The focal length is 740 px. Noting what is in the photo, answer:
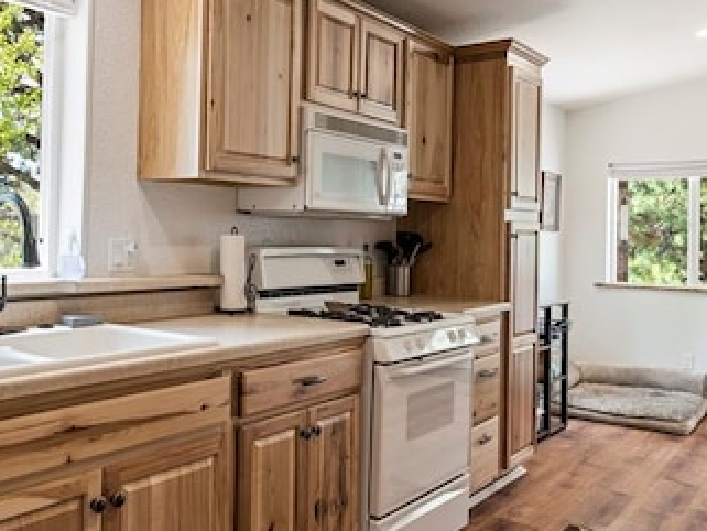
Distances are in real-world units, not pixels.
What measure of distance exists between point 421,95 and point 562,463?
7.28 ft

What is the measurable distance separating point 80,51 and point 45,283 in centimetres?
81

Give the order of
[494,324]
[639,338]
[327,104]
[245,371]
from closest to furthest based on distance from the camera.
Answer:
[245,371] → [327,104] → [494,324] → [639,338]

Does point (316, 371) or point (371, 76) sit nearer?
point (316, 371)

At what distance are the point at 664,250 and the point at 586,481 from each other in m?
2.71

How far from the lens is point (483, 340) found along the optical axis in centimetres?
362

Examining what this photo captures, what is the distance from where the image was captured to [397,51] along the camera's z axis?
351 cm

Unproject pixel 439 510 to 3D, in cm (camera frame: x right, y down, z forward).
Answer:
(32, 95, 304)

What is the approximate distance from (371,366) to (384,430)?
226 mm

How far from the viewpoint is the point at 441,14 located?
12.7 feet

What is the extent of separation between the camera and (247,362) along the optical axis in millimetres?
2158

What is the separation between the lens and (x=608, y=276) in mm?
6369

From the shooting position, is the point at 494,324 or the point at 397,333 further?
the point at 494,324

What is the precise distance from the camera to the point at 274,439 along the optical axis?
2253 mm

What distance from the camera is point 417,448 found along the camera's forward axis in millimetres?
2862

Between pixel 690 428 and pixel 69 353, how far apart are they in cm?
436

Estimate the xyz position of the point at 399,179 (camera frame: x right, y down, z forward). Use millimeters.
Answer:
(201, -398, 3425)

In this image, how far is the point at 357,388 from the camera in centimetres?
265

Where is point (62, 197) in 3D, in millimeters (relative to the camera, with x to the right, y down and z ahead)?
(-1001, -234, 2439)

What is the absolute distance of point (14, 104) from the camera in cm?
234

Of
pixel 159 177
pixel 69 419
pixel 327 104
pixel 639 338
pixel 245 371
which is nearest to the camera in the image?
pixel 69 419

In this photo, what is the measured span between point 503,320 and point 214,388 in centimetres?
214
